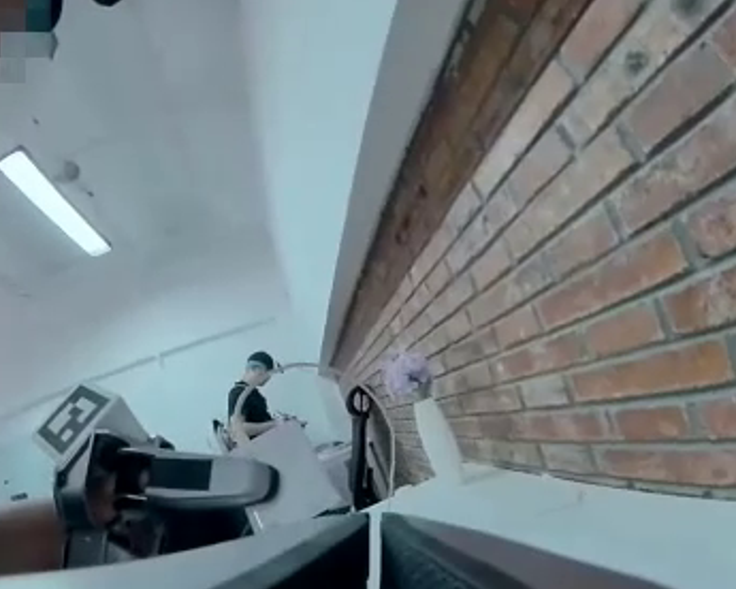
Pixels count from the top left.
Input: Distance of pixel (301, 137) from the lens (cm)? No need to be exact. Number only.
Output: 99
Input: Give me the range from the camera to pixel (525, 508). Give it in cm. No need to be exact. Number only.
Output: 41
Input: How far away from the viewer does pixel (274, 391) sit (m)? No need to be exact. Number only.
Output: 2.90
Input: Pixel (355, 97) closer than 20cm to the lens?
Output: No.
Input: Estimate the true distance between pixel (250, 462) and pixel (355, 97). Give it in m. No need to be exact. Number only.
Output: 0.59
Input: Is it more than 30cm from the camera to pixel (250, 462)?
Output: No.
